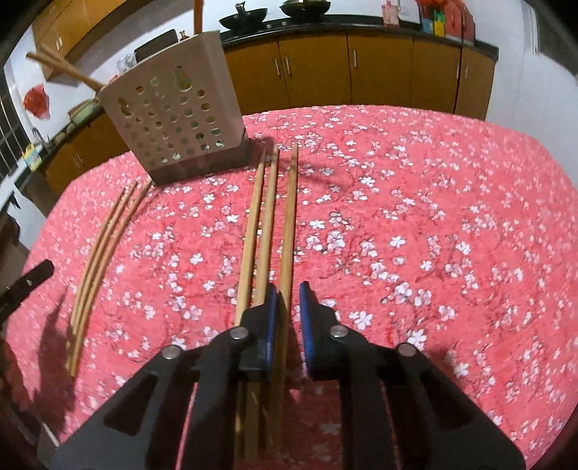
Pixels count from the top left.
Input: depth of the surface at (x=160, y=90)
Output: 5.6 in, roughly.
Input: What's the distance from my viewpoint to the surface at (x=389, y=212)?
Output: 6.2 in or so.
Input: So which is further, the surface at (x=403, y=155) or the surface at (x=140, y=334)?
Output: The surface at (x=403, y=155) is more distant.
